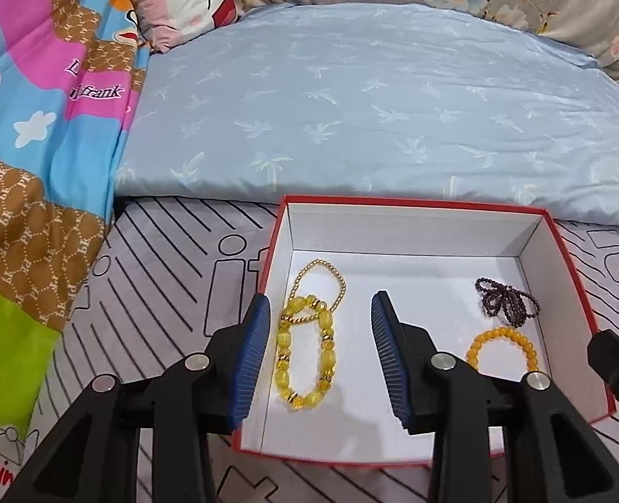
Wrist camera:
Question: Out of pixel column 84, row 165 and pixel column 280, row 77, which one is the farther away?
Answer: pixel column 280, row 77

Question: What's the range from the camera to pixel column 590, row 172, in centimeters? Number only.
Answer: 30.6

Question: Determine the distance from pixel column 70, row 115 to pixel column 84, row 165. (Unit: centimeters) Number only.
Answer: 11.0

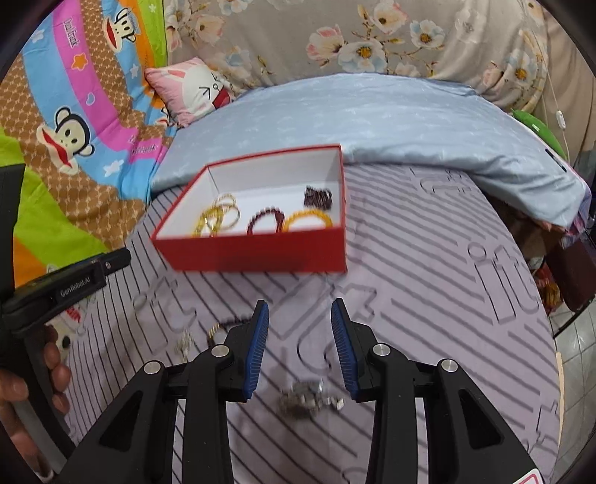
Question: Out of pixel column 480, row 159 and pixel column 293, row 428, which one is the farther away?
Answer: pixel column 480, row 159

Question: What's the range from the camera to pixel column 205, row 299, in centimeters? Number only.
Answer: 24.7

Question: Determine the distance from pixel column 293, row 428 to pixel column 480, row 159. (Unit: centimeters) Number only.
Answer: 49.1

